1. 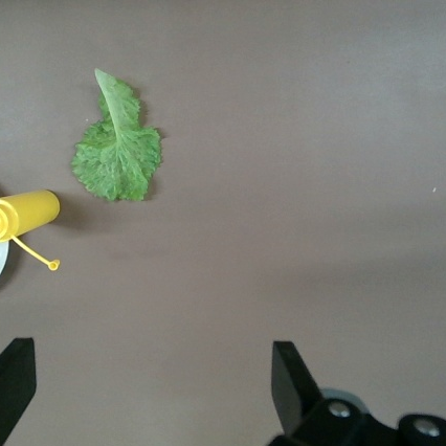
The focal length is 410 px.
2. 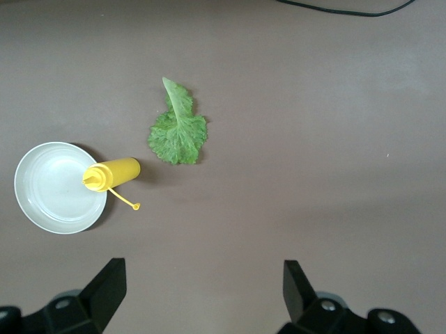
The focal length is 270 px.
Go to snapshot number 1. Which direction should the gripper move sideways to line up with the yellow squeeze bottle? Left
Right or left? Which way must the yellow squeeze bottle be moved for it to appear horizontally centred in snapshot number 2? Right
